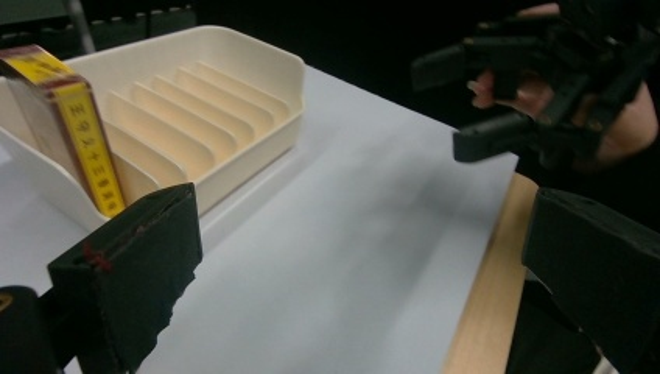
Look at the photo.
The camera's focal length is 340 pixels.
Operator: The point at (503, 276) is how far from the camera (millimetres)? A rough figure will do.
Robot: 320
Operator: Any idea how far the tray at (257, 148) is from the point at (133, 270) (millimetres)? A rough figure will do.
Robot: 249
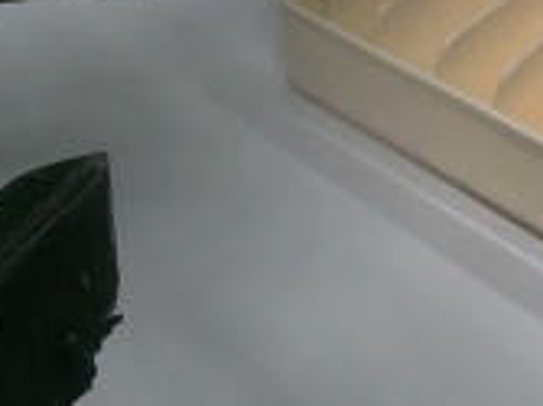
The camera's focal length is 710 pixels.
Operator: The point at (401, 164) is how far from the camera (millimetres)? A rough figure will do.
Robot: 290
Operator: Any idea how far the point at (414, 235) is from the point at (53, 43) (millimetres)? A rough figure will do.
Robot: 199
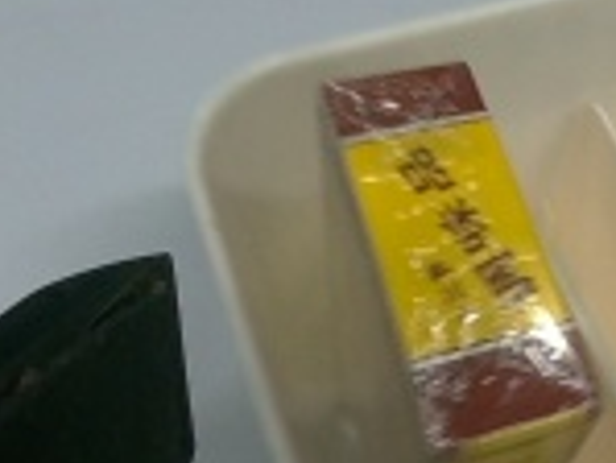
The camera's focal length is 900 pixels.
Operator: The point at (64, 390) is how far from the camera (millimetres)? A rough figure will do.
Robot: 74
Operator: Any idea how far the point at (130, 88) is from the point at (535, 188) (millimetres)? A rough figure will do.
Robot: 143
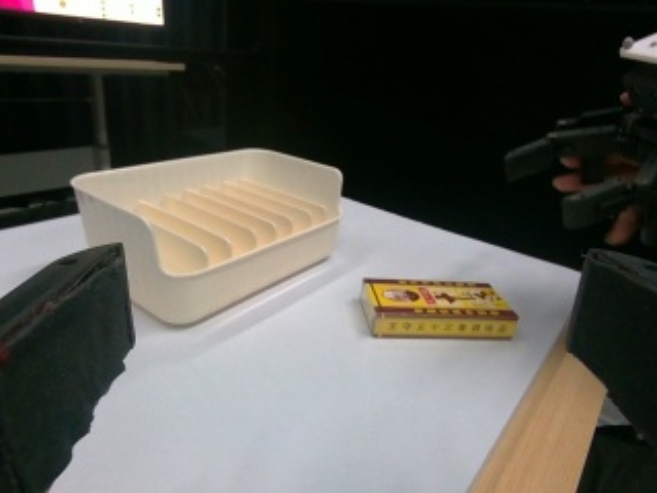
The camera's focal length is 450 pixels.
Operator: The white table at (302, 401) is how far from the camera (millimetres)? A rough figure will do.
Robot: 287
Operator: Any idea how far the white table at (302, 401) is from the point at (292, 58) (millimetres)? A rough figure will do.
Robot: 1193
